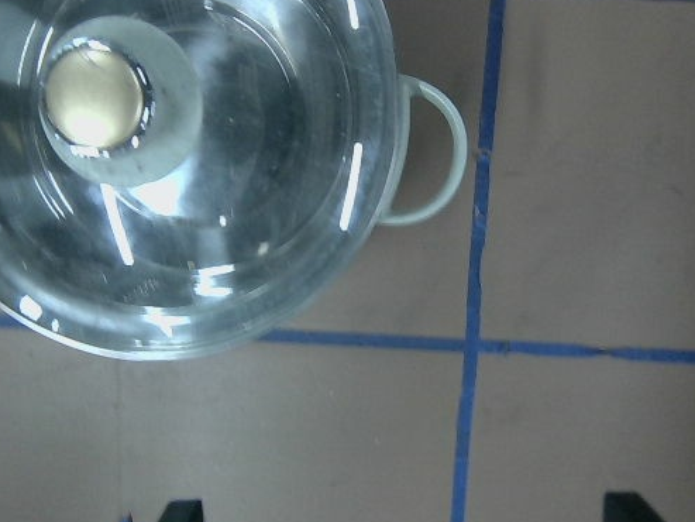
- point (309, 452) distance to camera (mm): 476
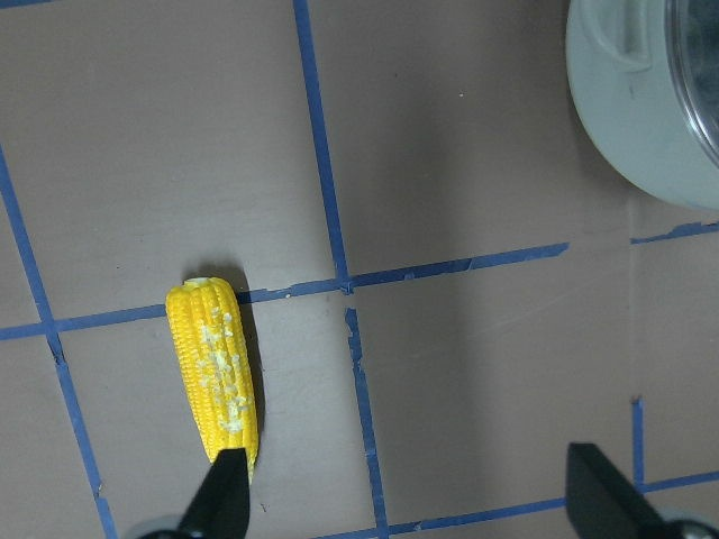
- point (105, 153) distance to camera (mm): 389
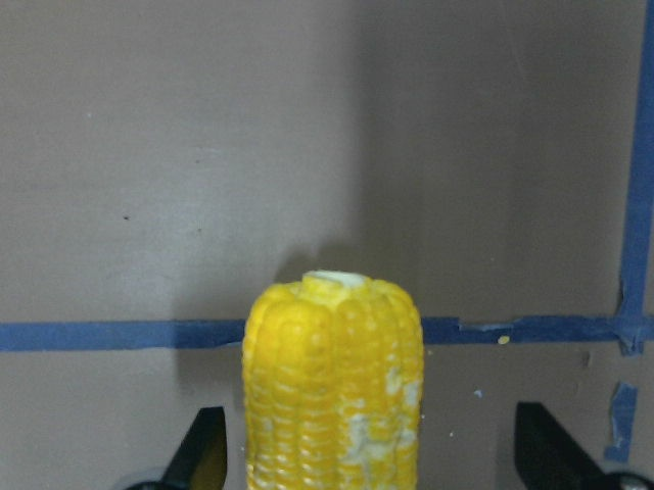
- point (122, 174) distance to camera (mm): 151
